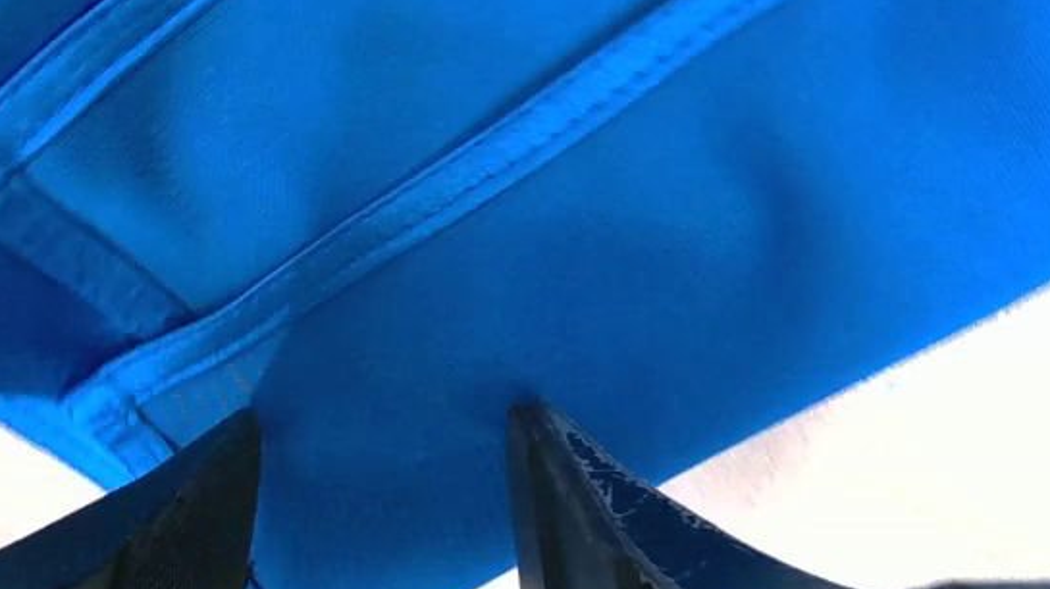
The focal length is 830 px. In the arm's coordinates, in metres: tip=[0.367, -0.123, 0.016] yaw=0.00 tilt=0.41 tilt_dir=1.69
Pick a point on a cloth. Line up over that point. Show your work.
Cloth: pixel (378, 122)
Where the gripper would land: (396, 419)
Error right in the image ≈ -0.002 m
Error up in the image ≈ 0.054 m
Image right, in the arm's axes = (cos(yaw), sin(yaw)) = (cos(0.00), sin(0.00)) = (1.000, 0.000)
Image up, in the arm's axes = (-sin(yaw), cos(yaw)) = (0.000, 1.000)
Move = error right × image right + error up × image up = -0.002 × (1.000, 0.000) + 0.054 × (0.000, 1.000) = (-0.002, 0.054) m
Goal = tip + move = (0.367, -0.123) + (-0.002, 0.054) = (0.365, -0.069) m
Length of the move = √((-0.002)² + 0.054²) = 0.054 m
Lined up before moving (within 0.02 m)? 0.054 ≥ 0.02, so no
